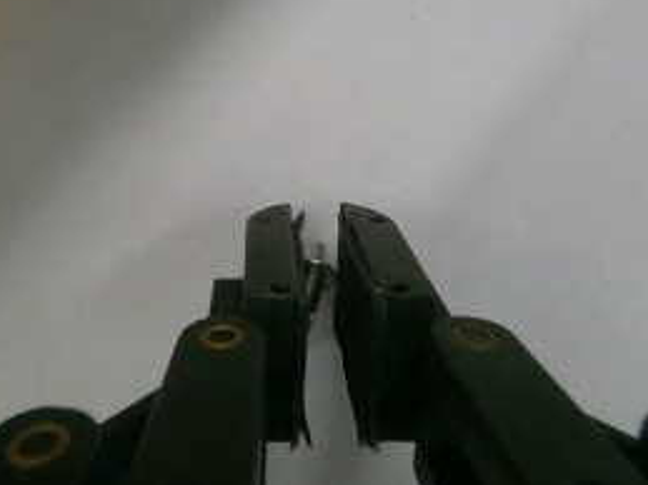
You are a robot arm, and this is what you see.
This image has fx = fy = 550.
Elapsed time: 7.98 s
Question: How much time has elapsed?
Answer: The elapsed time is 7.98 s.

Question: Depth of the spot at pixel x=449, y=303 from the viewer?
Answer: 11.7 cm.

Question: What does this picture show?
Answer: It shows a black two-fingered gripper with a small metallic item between its jaws, above a plain whitish surface.

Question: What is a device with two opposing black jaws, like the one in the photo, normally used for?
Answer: It is normally used for grasping and holding objects.

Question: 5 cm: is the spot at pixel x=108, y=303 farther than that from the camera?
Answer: Yes.

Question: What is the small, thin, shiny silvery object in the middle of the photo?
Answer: It looks like a small metal screw or a similar piece of hardware.

